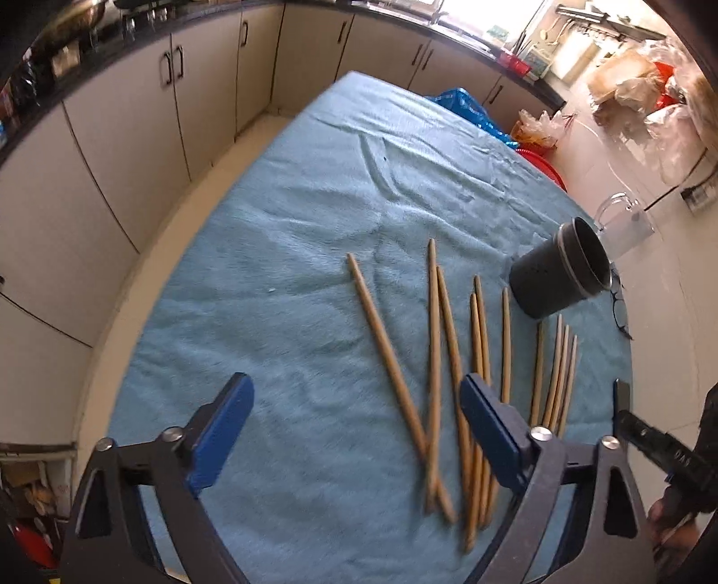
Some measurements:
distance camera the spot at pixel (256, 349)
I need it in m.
About 0.176 m.

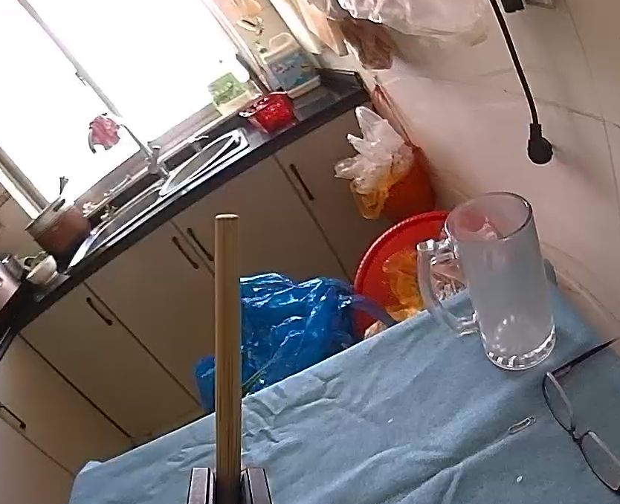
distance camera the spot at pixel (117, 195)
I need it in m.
About 1.779 m.

